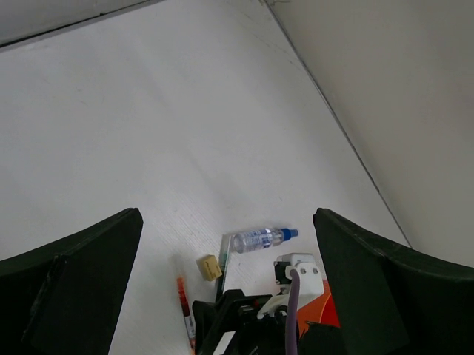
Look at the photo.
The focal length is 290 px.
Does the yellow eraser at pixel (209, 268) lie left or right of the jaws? left
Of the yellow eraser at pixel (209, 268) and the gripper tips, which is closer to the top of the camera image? the gripper tips
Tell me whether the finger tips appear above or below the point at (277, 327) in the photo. above
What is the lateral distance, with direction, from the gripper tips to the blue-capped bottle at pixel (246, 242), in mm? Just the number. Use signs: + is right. +18
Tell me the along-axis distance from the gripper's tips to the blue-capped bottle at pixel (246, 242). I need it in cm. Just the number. 13.8
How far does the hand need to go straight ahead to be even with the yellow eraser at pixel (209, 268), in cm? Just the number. 8.7
